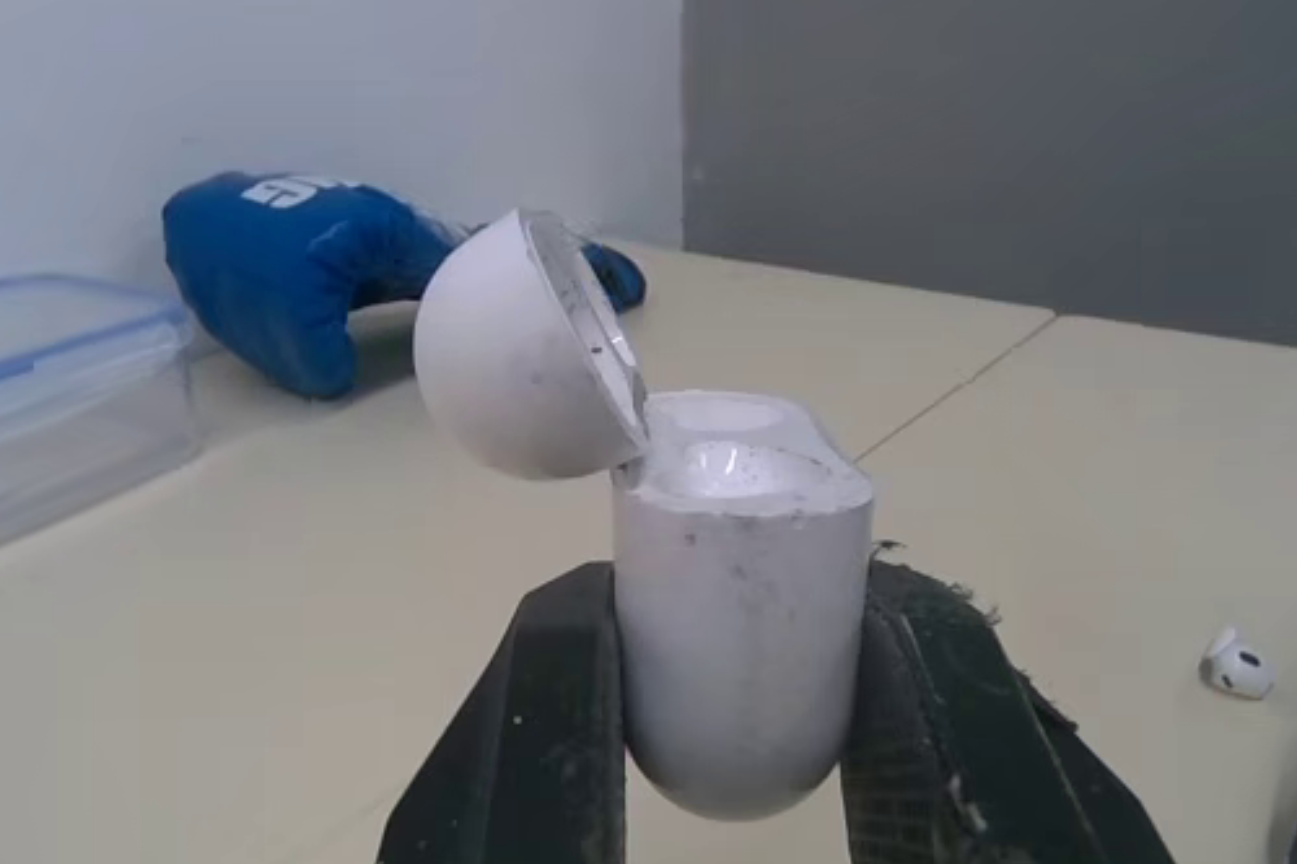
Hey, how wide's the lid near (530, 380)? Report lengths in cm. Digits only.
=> 1.6
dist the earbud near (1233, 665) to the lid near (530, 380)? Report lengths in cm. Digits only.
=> 29.2
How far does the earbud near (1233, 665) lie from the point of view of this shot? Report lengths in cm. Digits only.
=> 29.5
